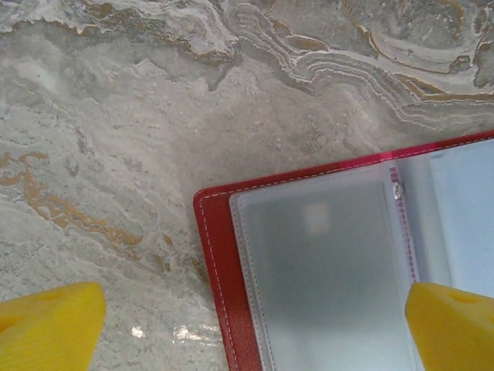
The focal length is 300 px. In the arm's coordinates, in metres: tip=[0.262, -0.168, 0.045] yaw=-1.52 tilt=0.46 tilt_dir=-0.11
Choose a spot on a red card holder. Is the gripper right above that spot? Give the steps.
Red card holder: pixel (211, 208)
Going straight down, the gripper lands at: (249, 276)
Error right in the picture ≈ -0.015 m
Error up in the picture ≈ 0.028 m
Picture right, in the arm's axes = (cos(yaw), sin(yaw)) = (cos(-1.52), sin(-1.52)) = (0.051, -0.999)
Picture up, in the arm's axes = (-sin(yaw), cos(yaw)) = (0.999, 0.051)
Move = error right * picture right + error up * picture up = -0.015 * (0.051, -0.999) + 0.028 * (0.999, 0.051) = (0.027, 0.016) m
New position = tip + move = (0.262, -0.168) + (0.027, 0.016) = (0.289, -0.152) m
Distance to move = sqrt(0.027^2 + 0.016^2) = 0.031 m
Lined up (within 0.02 m)? 0.031 >= 0.02, so no
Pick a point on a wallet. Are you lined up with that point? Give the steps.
Wallet: pixel (316, 251)
Going straight down, the gripper lands at: (249, 276)
Error right in the picture ≈ 0.027 m
Error up in the picture ≈ 0.010 m
Picture right, in the arm's axes = (cos(yaw), sin(yaw)) = (cos(-1.52), sin(-1.52)) = (0.051, -0.999)
Picture up, in the arm's axes = (-sin(yaw), cos(yaw)) = (0.999, 0.051)
Move = error right * picture right + error up * picture up = 0.027 * (0.051, -0.999) + 0.010 * (0.999, 0.051) = (0.011, -0.026) m
New position = tip + move = (0.262, -0.168) + (0.011, -0.026) = (0.273, -0.194) m
Distance to move = sqrt(0.011^2 + (-0.026)^2) = 0.028 m
Lined up (within 0.02 m)? 0.028 >= 0.02, so no
